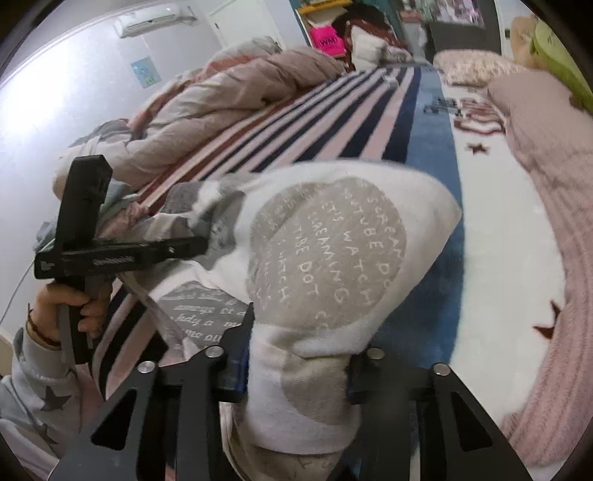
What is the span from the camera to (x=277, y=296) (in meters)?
0.081

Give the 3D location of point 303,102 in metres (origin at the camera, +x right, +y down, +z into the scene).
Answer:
(0.039, -0.473, 0.610)

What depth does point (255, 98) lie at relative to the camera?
64.0cm

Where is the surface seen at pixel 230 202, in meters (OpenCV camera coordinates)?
(-0.049, -0.040, 0.177)

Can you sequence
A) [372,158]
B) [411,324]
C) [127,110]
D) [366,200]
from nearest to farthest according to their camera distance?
[366,200], [411,324], [372,158], [127,110]

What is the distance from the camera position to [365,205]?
88 millimetres

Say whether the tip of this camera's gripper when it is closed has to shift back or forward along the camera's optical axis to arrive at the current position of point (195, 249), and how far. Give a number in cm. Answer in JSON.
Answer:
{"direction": "forward", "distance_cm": 4.6}

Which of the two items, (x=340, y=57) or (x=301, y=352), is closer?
(x=301, y=352)

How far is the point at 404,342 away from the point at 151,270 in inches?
7.81

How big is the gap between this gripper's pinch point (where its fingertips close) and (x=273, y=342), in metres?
0.058

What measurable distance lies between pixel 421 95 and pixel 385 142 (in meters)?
0.301

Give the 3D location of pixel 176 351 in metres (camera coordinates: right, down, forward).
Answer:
(-0.093, 0.081, 0.156)

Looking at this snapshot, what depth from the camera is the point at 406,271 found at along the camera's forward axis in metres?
0.078

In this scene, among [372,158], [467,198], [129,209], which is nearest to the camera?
[467,198]

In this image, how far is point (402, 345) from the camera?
0.369 feet

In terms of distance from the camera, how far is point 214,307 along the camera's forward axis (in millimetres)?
134

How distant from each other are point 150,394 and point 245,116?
0.826 m

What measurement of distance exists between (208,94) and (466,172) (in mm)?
737

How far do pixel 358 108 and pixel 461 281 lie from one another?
0.446 meters

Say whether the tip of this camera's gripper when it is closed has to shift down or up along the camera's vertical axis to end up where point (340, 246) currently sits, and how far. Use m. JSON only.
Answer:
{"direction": "up", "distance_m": 0.038}

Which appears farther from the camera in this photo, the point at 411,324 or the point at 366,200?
the point at 411,324

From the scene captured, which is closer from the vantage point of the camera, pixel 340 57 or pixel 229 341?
pixel 229 341

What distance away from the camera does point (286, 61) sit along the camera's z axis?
0.608 meters

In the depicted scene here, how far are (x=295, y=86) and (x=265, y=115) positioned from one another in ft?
0.796

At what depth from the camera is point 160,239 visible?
180 millimetres

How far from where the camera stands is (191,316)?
5.12 inches

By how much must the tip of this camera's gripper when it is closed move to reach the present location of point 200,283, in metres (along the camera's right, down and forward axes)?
(-0.066, -0.014, 0.024)
